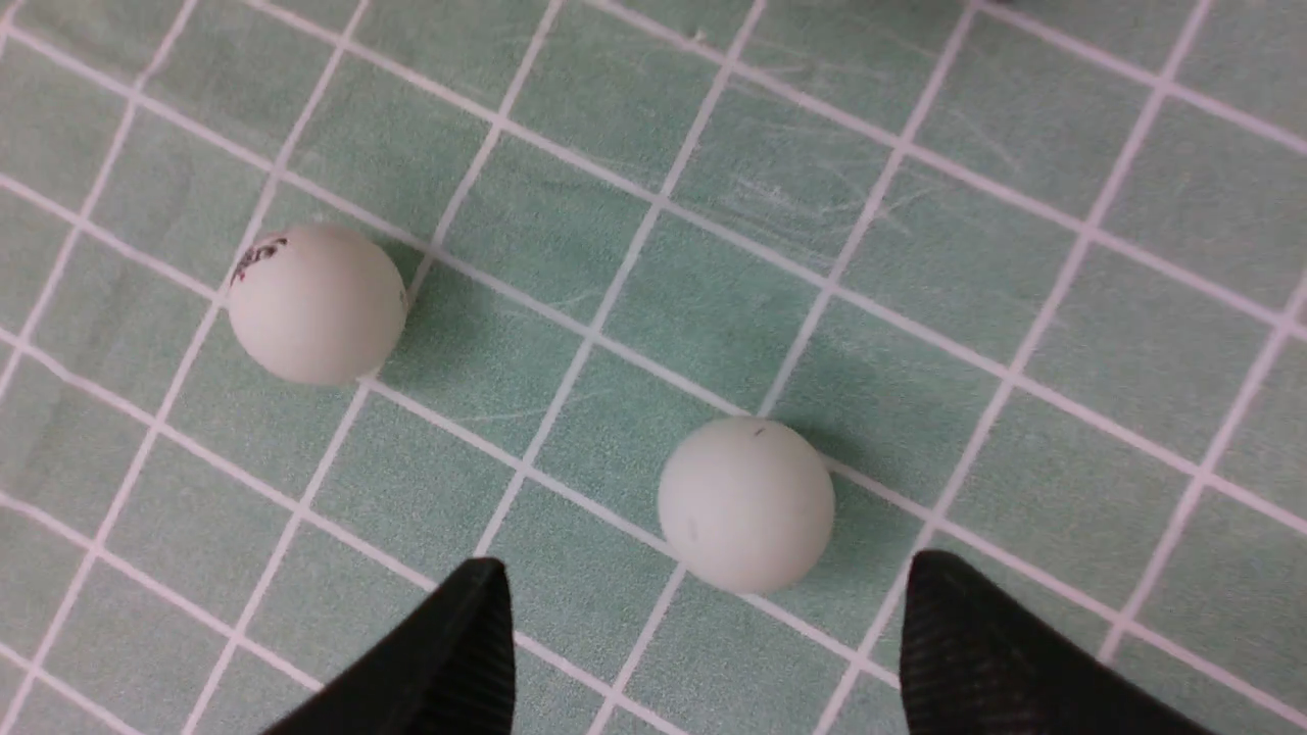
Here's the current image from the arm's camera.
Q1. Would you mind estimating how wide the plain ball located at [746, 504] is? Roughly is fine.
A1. 4 cm

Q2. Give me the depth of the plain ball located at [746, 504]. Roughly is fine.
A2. 20 cm

